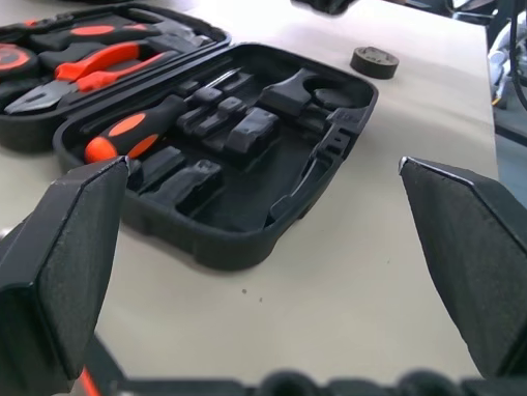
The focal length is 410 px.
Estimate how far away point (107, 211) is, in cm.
8.9
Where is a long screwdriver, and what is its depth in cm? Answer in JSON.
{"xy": [133, 135], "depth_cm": 23.9}
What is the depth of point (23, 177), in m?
0.23
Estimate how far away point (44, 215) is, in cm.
6.9
